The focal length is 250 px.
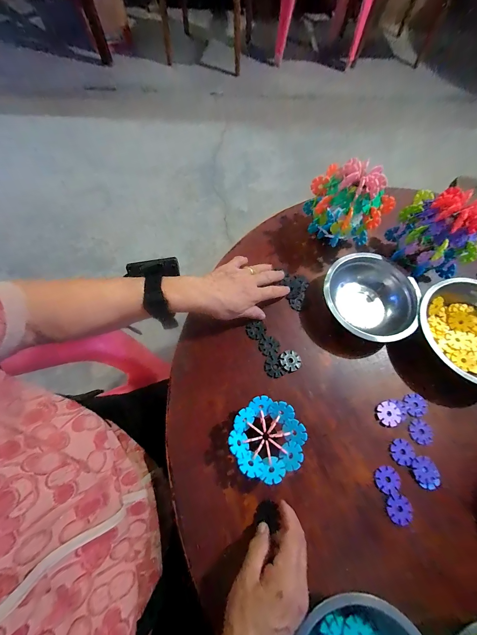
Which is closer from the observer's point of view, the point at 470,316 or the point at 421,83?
the point at 470,316

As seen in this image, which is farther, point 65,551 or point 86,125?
point 86,125

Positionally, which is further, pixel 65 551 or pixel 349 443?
pixel 349 443

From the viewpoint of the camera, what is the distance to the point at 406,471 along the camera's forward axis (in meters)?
0.332

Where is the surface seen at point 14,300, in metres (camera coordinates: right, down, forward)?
(-0.222, -0.017, 0.250)

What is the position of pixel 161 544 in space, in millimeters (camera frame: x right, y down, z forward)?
(-99, 289, 323)

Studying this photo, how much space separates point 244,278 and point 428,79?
1927mm

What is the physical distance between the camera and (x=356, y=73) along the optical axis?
143.5 cm

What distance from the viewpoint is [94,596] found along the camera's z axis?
0.199m

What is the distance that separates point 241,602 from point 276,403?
0.599ft

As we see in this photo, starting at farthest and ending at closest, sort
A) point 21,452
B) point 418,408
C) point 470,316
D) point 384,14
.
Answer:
point 384,14 → point 470,316 → point 418,408 → point 21,452

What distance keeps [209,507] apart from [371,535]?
0.661 ft

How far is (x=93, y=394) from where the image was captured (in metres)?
0.443

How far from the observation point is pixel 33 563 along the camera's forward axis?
0.176 m

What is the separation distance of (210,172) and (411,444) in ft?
4.496

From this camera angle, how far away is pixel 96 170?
122.8cm

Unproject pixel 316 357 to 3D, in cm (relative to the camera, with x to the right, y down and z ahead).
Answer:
(11.8, 6.0, 38.5)

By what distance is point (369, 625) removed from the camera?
0.265 meters

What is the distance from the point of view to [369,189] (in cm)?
35.6

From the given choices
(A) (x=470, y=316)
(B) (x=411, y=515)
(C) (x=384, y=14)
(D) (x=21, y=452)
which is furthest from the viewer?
(C) (x=384, y=14)

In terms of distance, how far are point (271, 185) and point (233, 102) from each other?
807 millimetres

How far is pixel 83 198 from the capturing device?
1150 mm

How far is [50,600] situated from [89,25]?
240.8 cm
